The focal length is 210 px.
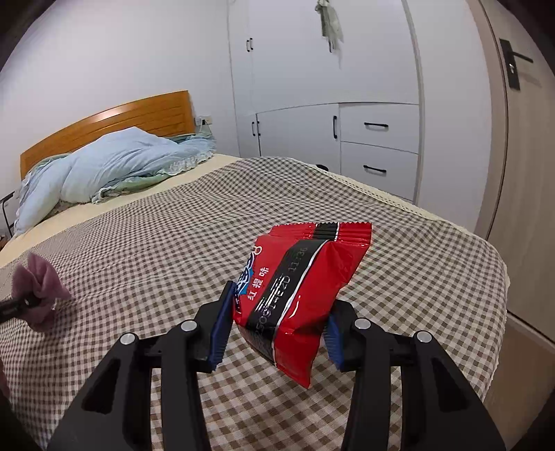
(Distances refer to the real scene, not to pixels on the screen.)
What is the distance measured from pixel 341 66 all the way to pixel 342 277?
105.8 centimetres

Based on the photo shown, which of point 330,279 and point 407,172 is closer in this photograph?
point 330,279

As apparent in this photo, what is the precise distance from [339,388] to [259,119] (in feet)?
5.526

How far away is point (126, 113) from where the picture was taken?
3.979 ft

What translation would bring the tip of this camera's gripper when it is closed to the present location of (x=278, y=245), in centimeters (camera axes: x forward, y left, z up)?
(-1.9, 0.0, 2.9)

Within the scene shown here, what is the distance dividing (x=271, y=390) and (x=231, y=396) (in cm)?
3.1

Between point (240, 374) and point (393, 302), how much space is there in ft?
0.526

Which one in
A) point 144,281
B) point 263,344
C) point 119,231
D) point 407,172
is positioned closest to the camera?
point 263,344

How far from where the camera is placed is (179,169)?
86.7 centimetres

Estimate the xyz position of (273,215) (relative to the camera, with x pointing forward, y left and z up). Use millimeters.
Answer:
(391, 5, 27)

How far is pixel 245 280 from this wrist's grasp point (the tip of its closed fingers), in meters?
0.030

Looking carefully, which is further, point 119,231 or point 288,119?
point 288,119

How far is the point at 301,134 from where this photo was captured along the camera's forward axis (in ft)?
3.877

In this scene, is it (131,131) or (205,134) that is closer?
(131,131)

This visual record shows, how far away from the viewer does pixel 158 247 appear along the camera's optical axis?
1.060 ft

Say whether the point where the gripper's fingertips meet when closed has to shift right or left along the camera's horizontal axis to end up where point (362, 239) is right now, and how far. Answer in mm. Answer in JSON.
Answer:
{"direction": "right", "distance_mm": 43}

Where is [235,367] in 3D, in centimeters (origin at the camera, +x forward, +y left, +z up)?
(14.8, 3.3, -11.3)

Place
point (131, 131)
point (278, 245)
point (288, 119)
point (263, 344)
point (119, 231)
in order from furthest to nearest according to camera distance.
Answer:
point (288, 119) → point (131, 131) → point (119, 231) → point (278, 245) → point (263, 344)

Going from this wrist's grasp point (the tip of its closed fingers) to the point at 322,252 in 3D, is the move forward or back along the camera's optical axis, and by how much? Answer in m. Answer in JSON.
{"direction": "back", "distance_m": 0.032}

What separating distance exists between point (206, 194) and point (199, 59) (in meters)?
1.769

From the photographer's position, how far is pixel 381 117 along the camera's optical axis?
731 mm

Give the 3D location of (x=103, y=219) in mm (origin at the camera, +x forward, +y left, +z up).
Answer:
(482, 510, 31)

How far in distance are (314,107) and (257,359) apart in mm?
1175

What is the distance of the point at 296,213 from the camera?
389 mm

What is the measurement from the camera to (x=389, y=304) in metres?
0.185

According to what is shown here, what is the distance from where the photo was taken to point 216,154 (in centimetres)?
117.3

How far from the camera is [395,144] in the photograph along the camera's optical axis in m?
0.731
